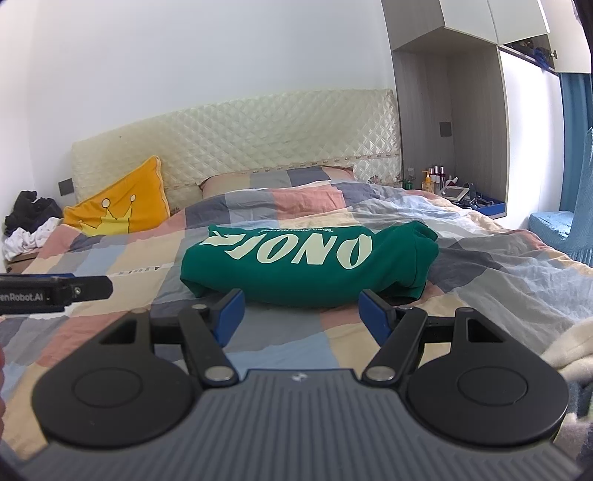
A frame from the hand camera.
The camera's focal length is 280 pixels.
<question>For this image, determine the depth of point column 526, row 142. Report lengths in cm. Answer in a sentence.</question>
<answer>Looking through the camera, point column 526, row 142 is about 104.4 cm away.</answer>
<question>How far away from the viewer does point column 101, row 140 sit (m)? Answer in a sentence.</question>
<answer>The camera is separated from point column 101, row 140 by 1.103 m.</answer>
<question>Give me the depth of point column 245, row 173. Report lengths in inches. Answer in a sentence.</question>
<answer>Seen from the camera, point column 245, row 173 lies at a depth of 48.8 in.</answer>
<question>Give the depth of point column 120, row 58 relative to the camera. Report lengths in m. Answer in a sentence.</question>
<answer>In this image, the depth of point column 120, row 58 is roughly 1.041 m.</answer>
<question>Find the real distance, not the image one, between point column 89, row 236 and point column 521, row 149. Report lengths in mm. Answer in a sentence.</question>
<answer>The estimated distance from point column 521, row 149 to point column 89, row 236 is 2091 mm.</answer>
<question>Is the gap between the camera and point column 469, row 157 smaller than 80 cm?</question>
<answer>nope</answer>
